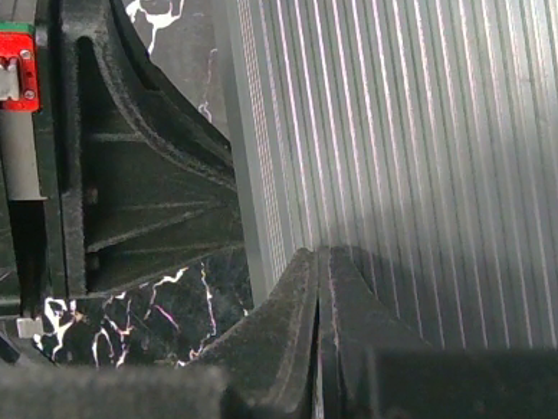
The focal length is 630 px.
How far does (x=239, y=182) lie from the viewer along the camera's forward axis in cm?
16.9

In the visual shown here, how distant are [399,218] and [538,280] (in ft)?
0.113

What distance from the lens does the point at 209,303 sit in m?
0.304

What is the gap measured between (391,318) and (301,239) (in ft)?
0.213

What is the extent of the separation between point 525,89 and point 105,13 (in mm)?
98

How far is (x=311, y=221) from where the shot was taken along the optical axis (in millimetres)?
159

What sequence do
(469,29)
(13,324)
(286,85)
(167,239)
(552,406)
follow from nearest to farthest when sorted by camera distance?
1. (552,406)
2. (469,29)
3. (286,85)
4. (167,239)
5. (13,324)

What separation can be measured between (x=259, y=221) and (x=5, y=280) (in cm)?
7.1

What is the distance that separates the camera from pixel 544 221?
132 millimetres

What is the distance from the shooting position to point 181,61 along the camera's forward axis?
294 millimetres

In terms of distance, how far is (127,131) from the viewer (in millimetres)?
170

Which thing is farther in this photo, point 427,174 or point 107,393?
point 427,174

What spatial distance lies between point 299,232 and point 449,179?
0.135ft

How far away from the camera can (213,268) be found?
11.82 inches

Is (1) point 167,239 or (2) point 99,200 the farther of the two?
(1) point 167,239

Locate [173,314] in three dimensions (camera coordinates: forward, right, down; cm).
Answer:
(31.7, -5.1, 5.2)

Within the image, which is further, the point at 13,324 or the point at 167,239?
the point at 13,324

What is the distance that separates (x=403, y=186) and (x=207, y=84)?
16.3cm

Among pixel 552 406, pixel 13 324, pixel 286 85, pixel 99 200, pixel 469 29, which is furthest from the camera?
pixel 13 324

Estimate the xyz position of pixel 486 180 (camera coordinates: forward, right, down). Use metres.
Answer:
(0.136, 0.047, -0.006)

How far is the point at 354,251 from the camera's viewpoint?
154 mm

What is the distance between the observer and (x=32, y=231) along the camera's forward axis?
6.97 inches

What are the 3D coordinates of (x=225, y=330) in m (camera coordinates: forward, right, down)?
(0.301, -0.025, 0.057)
